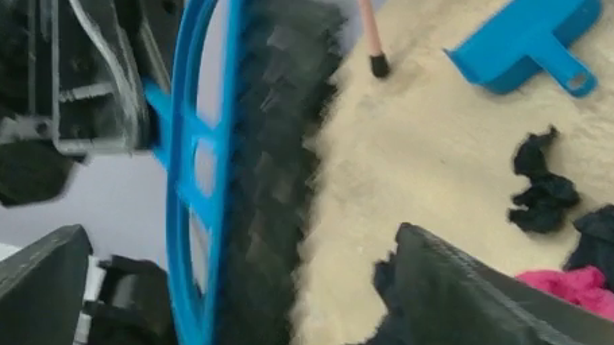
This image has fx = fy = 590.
> Could the gripper sweep through the whole left half of the photo and hit the blue dustpan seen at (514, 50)?
no
> Counting pixel columns from the left edge, does the blue dustpan come before the middle column?
no
